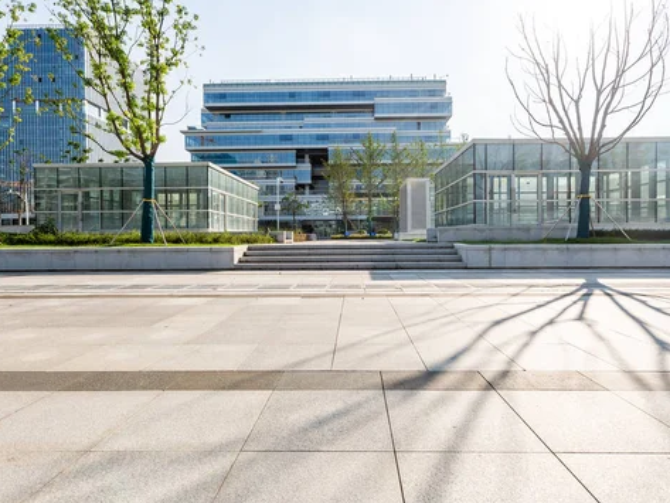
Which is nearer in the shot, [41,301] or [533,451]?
[533,451]

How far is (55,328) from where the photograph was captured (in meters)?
7.34

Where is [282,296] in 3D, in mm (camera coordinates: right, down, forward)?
(-1235, 1071, 10611)

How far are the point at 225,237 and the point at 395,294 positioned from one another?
12.9m

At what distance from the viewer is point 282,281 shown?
13.6 m

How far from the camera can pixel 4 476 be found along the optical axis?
2.88m

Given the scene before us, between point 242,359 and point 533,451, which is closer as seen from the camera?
point 533,451

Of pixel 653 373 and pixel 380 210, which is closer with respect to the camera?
pixel 653 373

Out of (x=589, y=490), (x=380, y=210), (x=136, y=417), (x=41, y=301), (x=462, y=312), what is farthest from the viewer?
(x=380, y=210)

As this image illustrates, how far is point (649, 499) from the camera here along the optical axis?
2.47 m

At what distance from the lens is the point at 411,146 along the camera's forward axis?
60.0 meters

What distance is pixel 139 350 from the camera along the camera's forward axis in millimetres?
5890

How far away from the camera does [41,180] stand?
95.9 ft

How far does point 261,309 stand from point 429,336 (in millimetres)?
3752

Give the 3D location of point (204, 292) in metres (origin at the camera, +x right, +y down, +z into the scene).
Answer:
(-3.30, 1.04, 11.42)

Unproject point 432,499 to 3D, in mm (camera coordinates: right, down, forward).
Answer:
(551, 1392, 2507)

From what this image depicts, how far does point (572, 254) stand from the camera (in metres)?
16.6

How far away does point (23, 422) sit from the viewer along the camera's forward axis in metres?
3.70

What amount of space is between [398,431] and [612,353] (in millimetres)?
3580

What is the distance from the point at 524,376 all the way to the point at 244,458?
3045 millimetres

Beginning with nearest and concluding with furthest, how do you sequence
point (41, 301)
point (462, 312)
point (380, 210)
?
point (462, 312) < point (41, 301) < point (380, 210)

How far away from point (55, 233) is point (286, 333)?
20.3 meters

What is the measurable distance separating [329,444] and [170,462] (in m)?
1.06
